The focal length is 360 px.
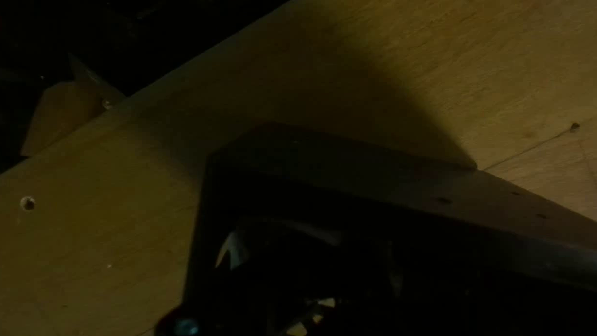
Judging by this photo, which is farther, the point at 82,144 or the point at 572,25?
the point at 82,144

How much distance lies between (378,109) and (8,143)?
1369 mm

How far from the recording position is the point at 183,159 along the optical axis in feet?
0.750

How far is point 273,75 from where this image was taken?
8.46 inches

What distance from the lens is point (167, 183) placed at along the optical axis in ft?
0.763

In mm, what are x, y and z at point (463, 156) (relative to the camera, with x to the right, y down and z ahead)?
(101, -7, 217)

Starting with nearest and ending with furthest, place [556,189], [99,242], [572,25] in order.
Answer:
[572,25]
[556,189]
[99,242]

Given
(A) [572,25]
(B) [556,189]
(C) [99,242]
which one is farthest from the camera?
(C) [99,242]

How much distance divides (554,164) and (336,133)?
132 millimetres

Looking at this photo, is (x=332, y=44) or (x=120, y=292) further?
(x=120, y=292)

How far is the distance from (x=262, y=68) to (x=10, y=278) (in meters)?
0.233

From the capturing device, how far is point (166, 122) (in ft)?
0.738

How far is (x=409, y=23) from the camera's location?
20.4 cm

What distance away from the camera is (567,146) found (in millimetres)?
211

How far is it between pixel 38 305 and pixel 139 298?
0.077 meters

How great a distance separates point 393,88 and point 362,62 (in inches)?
0.93

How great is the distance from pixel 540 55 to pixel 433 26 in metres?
0.062

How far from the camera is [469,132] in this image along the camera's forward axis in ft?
0.701

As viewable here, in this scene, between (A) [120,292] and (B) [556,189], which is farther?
(A) [120,292]

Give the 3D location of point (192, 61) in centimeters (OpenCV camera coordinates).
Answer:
(-6.4, -6.4, 21.6)

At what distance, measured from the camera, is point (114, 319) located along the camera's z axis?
0.836 ft

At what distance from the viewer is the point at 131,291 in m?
0.250

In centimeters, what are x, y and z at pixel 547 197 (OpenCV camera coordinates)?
(15.3, 1.8, 21.9)
